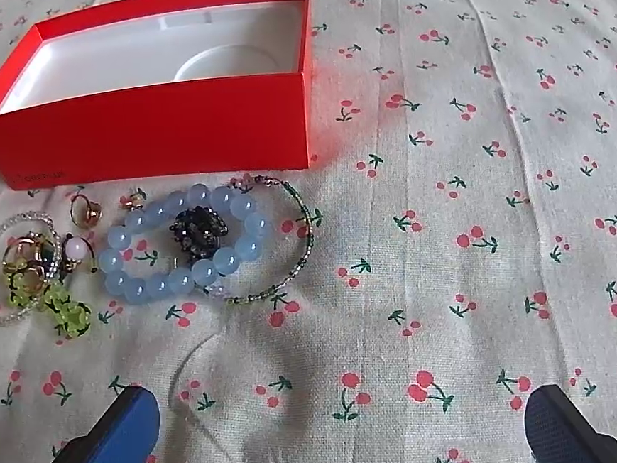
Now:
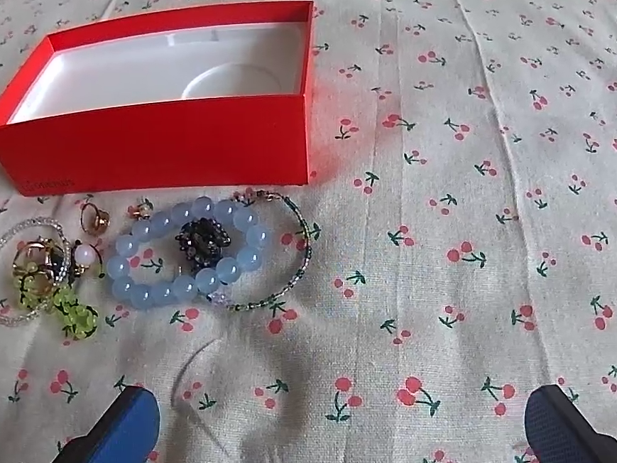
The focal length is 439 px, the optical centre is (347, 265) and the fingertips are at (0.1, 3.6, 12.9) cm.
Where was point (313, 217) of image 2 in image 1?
[315, 203]
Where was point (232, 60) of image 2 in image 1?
[227, 42]
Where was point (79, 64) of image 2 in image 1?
[68, 52]
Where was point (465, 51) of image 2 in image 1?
[468, 30]
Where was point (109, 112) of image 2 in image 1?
[100, 98]
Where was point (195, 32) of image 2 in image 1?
[188, 14]
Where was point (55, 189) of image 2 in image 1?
[45, 181]
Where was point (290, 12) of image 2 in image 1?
out of view
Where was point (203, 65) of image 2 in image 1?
[197, 47]
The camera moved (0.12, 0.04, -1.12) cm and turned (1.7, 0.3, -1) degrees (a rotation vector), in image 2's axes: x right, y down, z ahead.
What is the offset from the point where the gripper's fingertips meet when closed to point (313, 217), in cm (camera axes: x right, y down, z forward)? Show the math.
Match in image 1: (315, 203)
Lens distortion: small
With the camera's turn undone = (315, 203) rotated by (-1.7, -0.3, 1) degrees = (314, 216)
Disparity in x = 314 − 313 = 1 px, too small to triangulate
Depth ≈ 21.4 cm
Right of the camera = (x − centre x) × depth ÷ focal length = (313 − 347) × 21.4 ÷ 439 = -1.7 cm
Down from the camera = (y − centre y) × depth ÷ focal length = (217 − 265) × 21.4 ÷ 439 = -2.3 cm
Offset = (right, down, depth) − fingertips = (-1.7, -2.3, 21.4) − (0.1, 3.6, 12.9) = (-1.8, -5.9, 8.5) cm
Between the fingers? no
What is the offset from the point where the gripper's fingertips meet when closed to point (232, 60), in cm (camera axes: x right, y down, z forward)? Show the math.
Match in image 1: (227, 42)
Lens distortion: too large to triangulate
Depth ≈ 21.2 cm
Right of the camera ≈ -6.2 cm
Down from the camera ≈ -11.0 cm
Offset = (right, down, depth) − fingertips = (-6.2, -11.0, 21.2) − (0.1, 3.6, 12.9) = (-6.3, -14.6, 8.3) cm
Between the fingers? no
